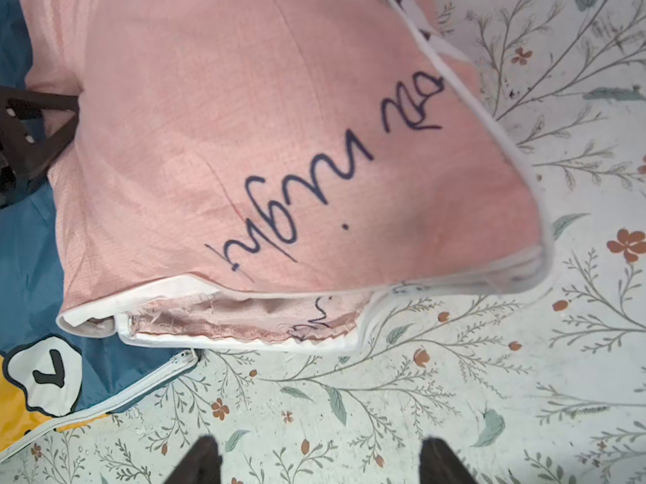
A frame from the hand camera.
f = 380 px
How close are the fingertips to the pink fabric at pixel 242,52, distance-wise? Report lengths in cm. Round it. Tell me briefly. I'd put it at 14 cm.
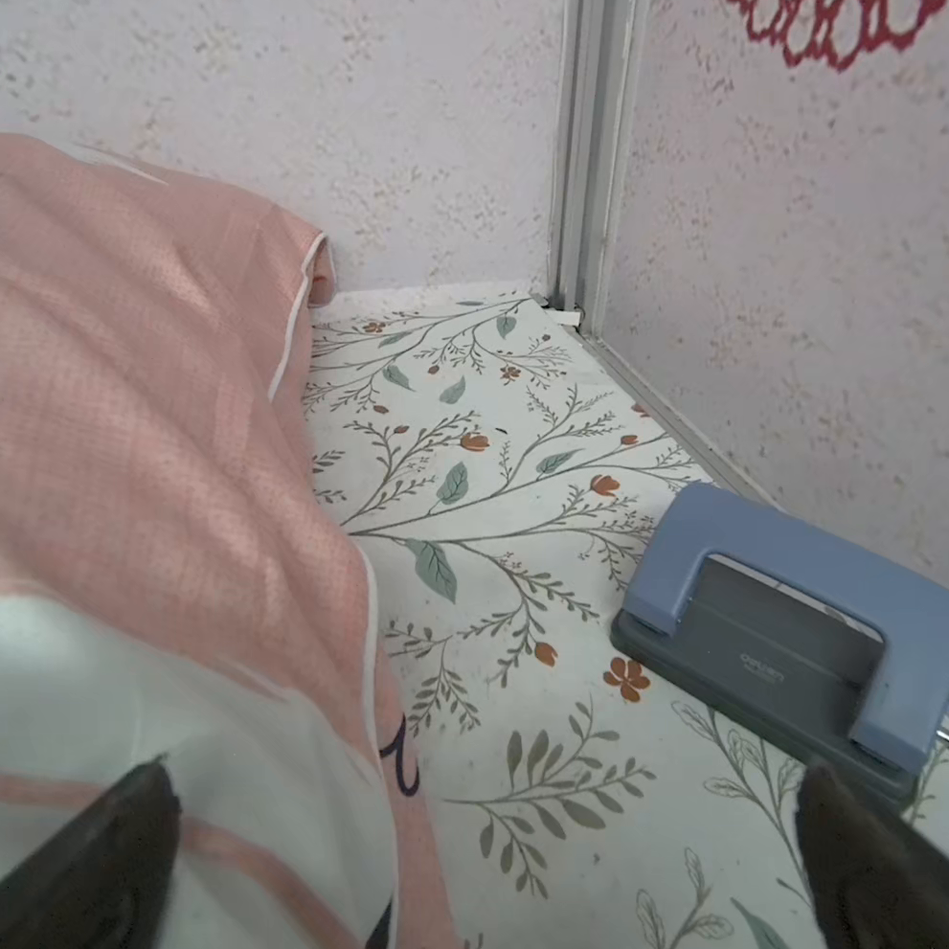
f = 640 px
How close are the fingertips to the pink fabric at pixel 29,313, distance-wise? Report lengths in cm. Round it. Tell me briefly. I'd put it at 17 cm.
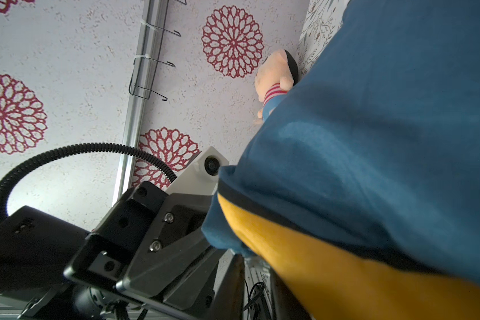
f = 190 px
How close are the fingertips to the plush doll at pixel 275,80, distance-wise? Report lengths in cm. Round it. Tell me briefly. I'd put it at 38 cm.
